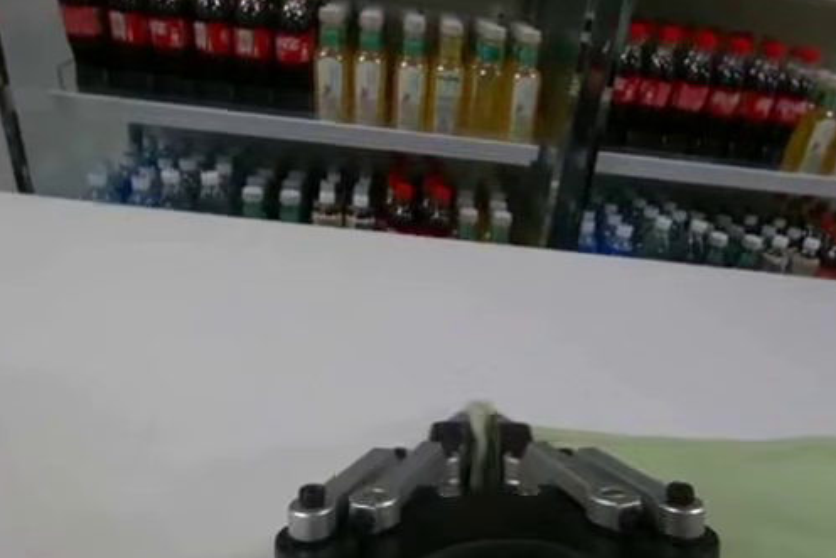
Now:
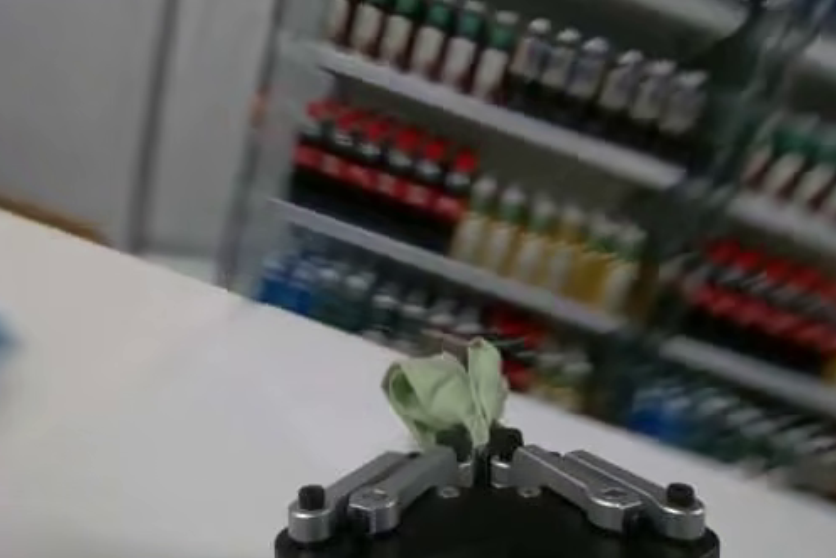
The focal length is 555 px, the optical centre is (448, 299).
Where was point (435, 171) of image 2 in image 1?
[262, 5]
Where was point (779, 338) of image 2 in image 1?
[729, 119]
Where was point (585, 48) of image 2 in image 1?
out of view
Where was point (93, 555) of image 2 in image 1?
out of view
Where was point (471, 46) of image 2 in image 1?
out of view
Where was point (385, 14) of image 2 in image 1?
out of view
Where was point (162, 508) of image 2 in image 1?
out of view
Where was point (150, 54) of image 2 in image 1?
out of view
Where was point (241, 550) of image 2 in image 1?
out of view
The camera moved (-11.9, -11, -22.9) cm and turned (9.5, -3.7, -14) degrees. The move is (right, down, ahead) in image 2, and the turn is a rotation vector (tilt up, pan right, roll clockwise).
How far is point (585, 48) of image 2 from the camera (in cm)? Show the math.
Match in image 1: out of view, so can't triangulate
Depth by eye ≈ 121.4 cm
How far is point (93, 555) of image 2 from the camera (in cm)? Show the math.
Match in image 1: out of view, so can't triangulate
Depth by eye ≈ 32.3 cm
